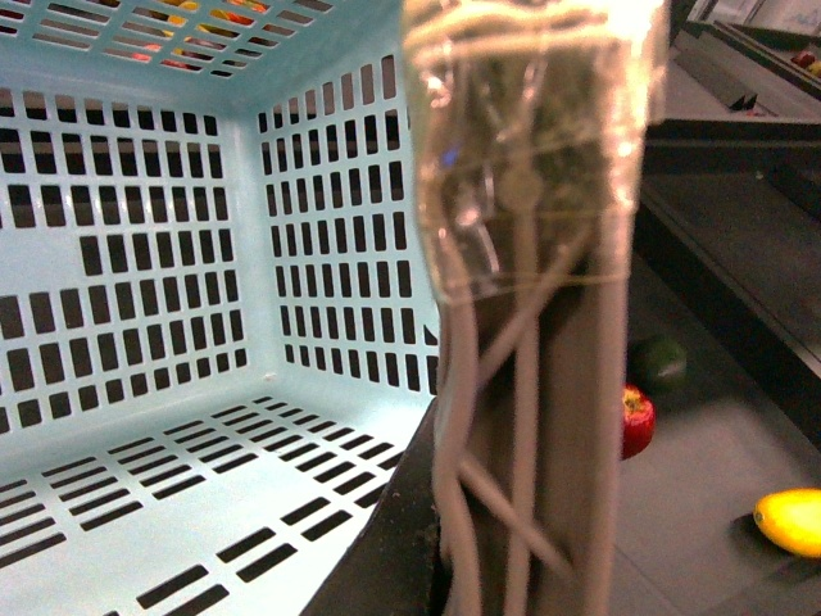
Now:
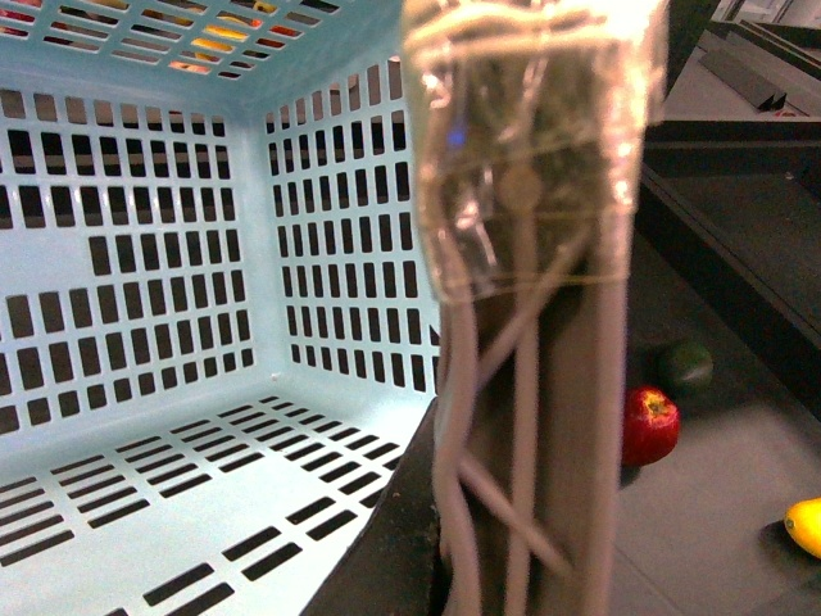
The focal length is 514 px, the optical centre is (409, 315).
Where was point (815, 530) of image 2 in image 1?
[782, 522]
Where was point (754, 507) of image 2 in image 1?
[725, 500]
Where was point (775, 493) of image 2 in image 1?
[744, 486]
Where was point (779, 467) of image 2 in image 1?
[748, 461]
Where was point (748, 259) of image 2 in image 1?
[720, 257]
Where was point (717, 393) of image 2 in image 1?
[690, 388]
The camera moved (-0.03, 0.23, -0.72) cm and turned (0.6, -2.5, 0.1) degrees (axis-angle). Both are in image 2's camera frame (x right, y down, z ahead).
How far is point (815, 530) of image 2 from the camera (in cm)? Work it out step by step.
In image 1: (782, 522)
Lens distortion: small
With the camera's turn undone = (782, 522) rotated by (-0.6, 2.5, -0.1) degrees = (820, 535)
Disparity in x = 820 - 815 = 5 px, too small to triangulate
Depth ≈ 52.8 cm
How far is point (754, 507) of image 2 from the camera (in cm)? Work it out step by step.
In image 1: (725, 500)
Lens distortion: small
With the camera's turn undone = (725, 500) rotated by (-0.6, 2.5, -0.1) degrees = (758, 511)
Disparity in x = 758 - 754 = 4 px, too small to triangulate
Depth ≈ 57.7 cm
